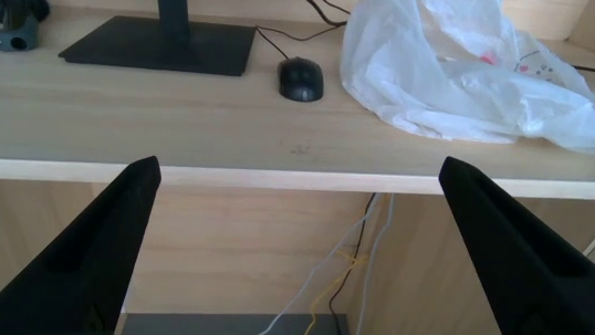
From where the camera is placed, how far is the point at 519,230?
0.10 m

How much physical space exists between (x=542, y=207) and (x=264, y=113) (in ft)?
1.21

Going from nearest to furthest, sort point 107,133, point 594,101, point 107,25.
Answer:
1. point 107,133
2. point 594,101
3. point 107,25

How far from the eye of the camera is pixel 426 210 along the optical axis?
0.73m

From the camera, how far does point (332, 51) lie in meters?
0.56

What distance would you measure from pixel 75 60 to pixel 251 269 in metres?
0.77

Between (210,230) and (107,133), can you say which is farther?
(210,230)

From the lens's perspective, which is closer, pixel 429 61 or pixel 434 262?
pixel 429 61

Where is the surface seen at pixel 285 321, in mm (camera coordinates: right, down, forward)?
(-41, 496, 1139)

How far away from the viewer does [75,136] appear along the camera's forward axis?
0.30m

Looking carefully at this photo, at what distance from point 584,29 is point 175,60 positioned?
2.533ft

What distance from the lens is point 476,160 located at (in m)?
0.34

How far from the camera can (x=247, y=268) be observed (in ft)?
3.43

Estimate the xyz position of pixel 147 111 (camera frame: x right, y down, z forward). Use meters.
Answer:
(-0.148, -0.055, 0.348)

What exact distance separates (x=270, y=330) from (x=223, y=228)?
40.3 centimetres

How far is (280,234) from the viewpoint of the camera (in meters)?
0.98

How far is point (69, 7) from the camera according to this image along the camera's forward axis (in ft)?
1.99

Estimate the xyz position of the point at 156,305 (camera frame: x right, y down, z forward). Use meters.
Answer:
(-0.462, 0.452, 1.128)

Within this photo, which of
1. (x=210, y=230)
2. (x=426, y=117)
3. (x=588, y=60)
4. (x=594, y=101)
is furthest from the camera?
(x=210, y=230)

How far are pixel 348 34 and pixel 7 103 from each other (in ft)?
1.30

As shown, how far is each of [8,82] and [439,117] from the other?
0.44 m

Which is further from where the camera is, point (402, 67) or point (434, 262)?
point (434, 262)

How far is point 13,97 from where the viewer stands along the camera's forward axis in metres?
0.34
